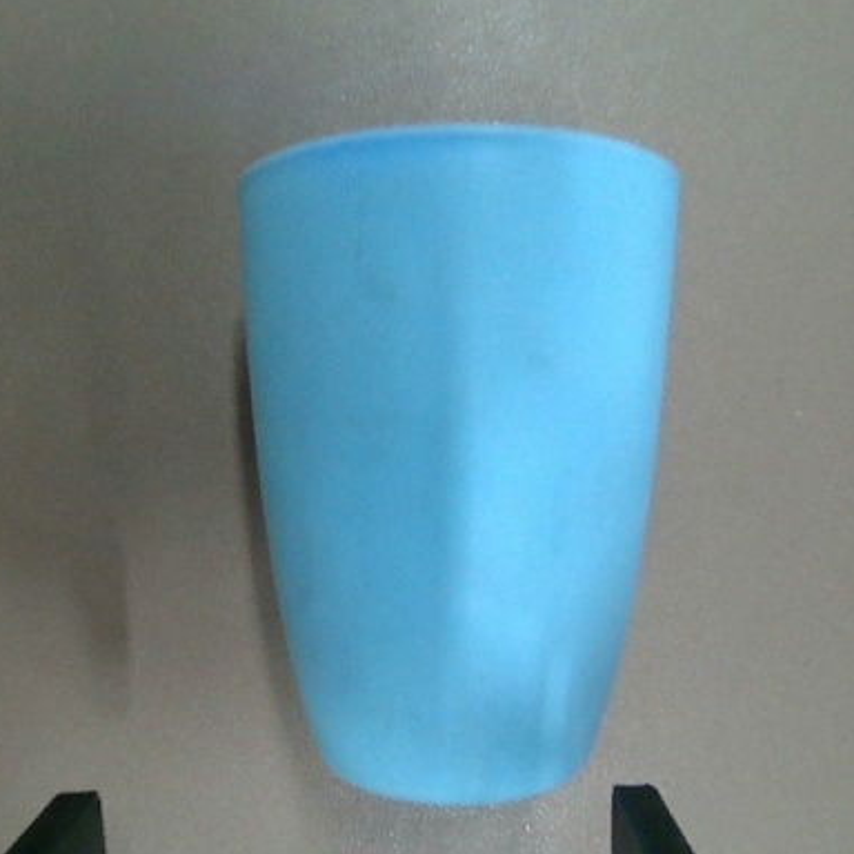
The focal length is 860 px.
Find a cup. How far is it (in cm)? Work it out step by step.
Position in the image: (459, 285)
Endpoints: (459, 125), (459, 803)
Span in pixels = 803 - 125 = 678 px
True span: about 10.9 cm
Distance from the camera = focal length * true span / span in pixels = 860 * 10.9 / 678 = 13.8 cm
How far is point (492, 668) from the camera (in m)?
0.141
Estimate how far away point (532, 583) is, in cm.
14.0
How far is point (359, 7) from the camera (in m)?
0.193
